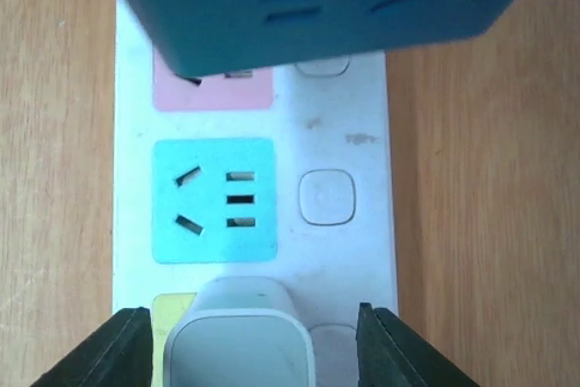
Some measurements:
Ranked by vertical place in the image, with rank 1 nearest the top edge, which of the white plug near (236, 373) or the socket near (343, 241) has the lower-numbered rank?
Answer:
the socket
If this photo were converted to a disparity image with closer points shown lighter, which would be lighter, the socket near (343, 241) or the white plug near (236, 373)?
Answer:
the white plug
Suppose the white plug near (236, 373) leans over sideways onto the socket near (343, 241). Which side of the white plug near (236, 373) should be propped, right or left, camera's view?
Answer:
right
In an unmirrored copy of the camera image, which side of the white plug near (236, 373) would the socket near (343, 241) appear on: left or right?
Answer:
right
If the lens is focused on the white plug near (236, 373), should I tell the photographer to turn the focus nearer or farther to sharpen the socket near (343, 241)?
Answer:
farther
